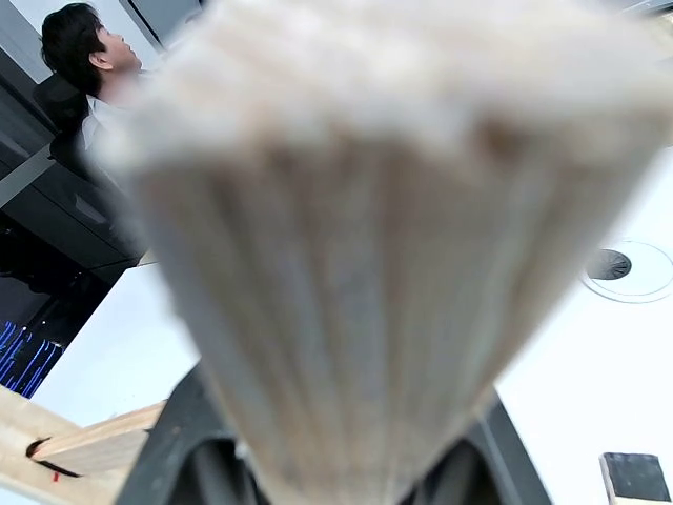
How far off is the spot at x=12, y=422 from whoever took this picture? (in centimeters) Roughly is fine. 17
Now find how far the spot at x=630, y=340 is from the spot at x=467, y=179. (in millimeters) 223
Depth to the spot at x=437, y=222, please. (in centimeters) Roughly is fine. 4
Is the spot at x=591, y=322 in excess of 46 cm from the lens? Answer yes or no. No
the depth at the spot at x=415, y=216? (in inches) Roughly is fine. 2
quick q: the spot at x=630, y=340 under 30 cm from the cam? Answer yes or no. Yes
